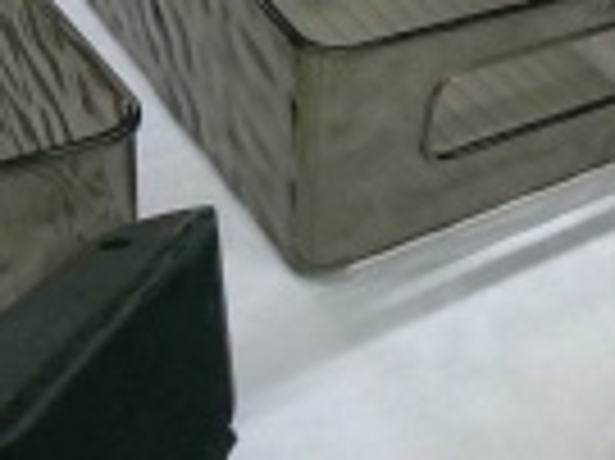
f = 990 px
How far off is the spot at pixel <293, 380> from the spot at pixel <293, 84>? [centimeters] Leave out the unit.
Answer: 7.4
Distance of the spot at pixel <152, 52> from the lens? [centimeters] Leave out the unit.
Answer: 32.6
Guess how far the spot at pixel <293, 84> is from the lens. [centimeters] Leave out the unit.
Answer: 24.0
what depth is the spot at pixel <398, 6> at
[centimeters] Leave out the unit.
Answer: 38.5
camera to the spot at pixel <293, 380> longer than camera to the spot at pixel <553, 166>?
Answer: no
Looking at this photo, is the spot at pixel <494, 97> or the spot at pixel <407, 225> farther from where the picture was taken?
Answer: spot at pixel <494, 97>
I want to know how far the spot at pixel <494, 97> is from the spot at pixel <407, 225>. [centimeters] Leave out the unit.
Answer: 8.2
